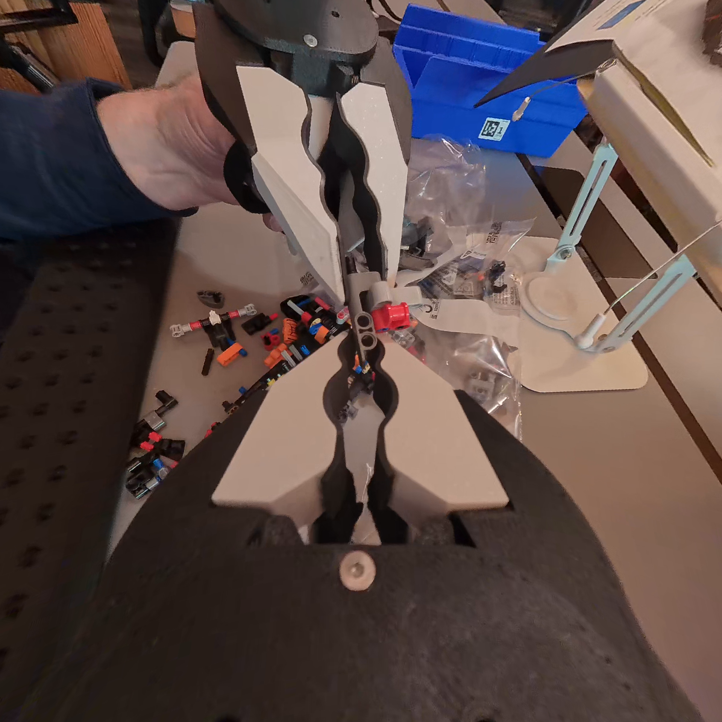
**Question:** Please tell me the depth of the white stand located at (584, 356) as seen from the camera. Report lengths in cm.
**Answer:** That's 32.8 centimetres.

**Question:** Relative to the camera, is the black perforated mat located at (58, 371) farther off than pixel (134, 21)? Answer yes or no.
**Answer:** No.

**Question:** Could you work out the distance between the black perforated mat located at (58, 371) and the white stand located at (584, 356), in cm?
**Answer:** My estimate is 47.1 centimetres.

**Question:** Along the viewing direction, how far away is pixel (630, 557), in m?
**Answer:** The depth is 0.239 metres.

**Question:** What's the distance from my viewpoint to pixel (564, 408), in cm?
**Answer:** Roughly 29.6 centimetres.

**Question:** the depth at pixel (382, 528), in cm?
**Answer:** Around 22.0 centimetres.

